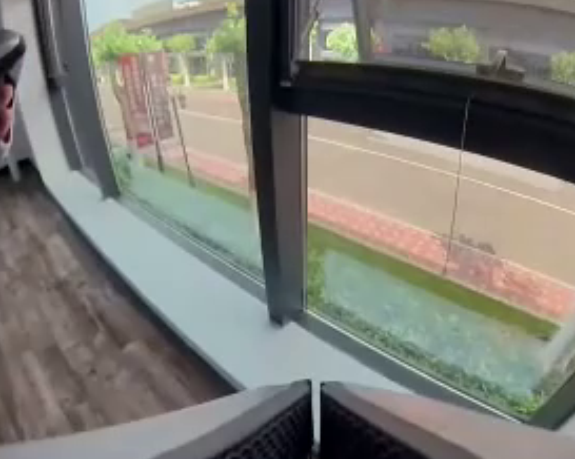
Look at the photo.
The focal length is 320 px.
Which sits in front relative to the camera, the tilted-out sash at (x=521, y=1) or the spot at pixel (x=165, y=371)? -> The tilted-out sash at (x=521, y=1).
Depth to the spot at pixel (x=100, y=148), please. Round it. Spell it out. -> One hundred eighty-eight centimetres.
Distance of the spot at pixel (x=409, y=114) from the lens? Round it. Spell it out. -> Fifty-four centimetres.
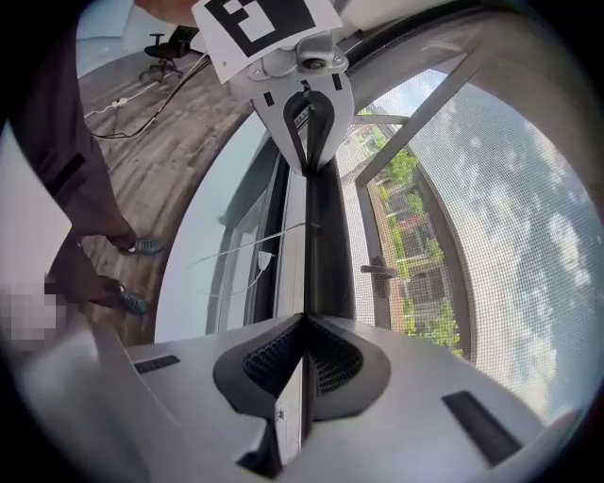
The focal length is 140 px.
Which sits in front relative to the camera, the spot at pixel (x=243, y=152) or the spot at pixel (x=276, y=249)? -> The spot at pixel (x=276, y=249).
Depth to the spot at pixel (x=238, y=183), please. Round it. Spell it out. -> One hundred eleven centimetres.
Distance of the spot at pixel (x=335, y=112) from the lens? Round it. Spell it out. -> Eleven centimetres.
